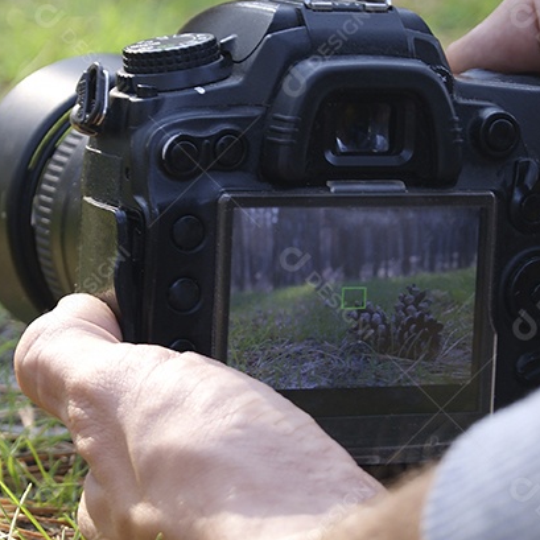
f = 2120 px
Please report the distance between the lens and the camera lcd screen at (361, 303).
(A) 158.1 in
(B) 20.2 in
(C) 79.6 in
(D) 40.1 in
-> B
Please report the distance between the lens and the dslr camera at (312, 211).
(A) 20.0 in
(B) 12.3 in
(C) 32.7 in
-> A
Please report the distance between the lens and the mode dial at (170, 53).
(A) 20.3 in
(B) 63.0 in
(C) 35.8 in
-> A
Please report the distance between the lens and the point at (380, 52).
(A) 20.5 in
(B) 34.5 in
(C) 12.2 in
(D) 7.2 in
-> A
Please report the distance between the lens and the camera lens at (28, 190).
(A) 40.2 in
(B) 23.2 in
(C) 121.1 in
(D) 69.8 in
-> B
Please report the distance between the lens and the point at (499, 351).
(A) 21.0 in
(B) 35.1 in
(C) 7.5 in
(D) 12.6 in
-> A
